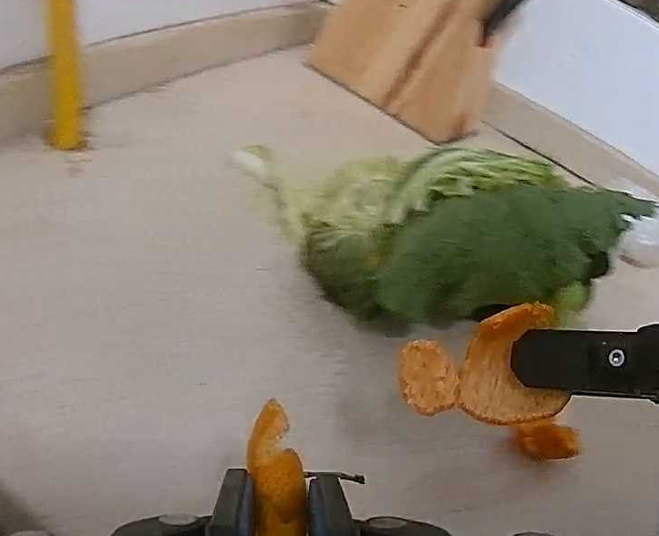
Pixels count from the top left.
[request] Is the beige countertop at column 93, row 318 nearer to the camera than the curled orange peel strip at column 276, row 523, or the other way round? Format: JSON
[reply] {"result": "curled orange peel strip"}
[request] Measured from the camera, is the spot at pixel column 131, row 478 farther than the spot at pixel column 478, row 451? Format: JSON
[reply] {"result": false}
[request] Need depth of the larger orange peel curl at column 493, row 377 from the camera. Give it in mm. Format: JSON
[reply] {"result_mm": 205}
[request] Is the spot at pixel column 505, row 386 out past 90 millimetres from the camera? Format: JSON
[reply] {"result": true}
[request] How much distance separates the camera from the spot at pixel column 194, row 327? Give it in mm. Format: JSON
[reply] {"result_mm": 302}
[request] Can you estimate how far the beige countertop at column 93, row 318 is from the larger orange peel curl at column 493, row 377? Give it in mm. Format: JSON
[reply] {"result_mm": 176}
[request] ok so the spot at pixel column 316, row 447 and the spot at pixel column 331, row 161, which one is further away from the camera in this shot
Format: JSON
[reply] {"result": "spot at pixel column 331, row 161"}
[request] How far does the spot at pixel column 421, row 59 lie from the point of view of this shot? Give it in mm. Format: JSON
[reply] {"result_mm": 561}
